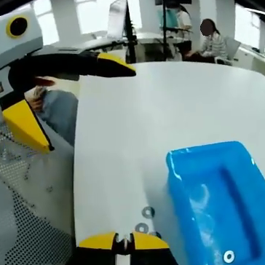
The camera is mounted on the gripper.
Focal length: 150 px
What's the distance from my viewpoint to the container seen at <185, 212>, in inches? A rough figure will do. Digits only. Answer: 5
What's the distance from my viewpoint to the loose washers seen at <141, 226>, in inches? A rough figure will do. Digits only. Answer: 6
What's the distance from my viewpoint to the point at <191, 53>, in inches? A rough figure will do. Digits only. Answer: 76
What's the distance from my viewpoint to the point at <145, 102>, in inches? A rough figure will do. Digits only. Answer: 15
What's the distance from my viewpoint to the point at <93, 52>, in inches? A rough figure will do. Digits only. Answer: 6
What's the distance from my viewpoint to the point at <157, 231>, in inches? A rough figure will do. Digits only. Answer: 6
